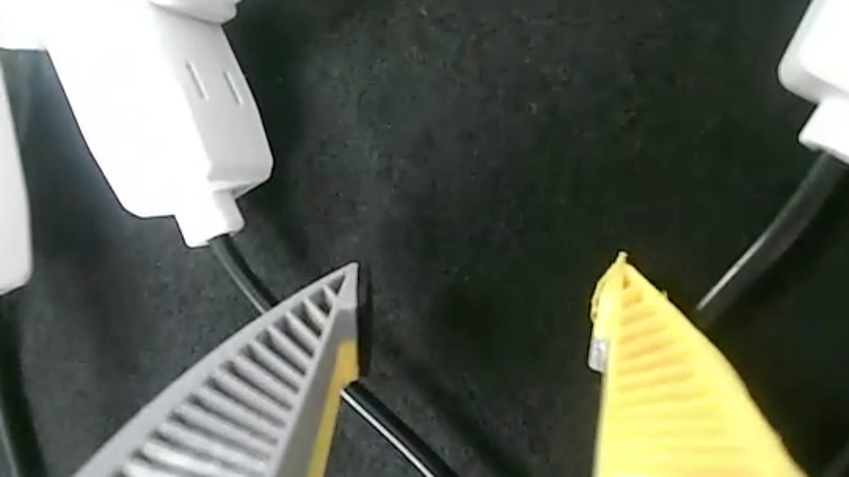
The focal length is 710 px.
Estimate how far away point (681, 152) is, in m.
0.126
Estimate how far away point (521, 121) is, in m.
0.132
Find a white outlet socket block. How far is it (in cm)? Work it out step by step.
Pixel: (151, 76)
Endpoints: (78, 120), (230, 49)
Span in pixels = sqrt((230 - 78)^2 + (120 - 49)^2) = 168 px
Physical span ≈ 3.0 cm
Depth = focal length * physical span / span in pixels = 710 * 3.0 / 168 = 12.7 cm
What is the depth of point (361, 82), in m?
0.140
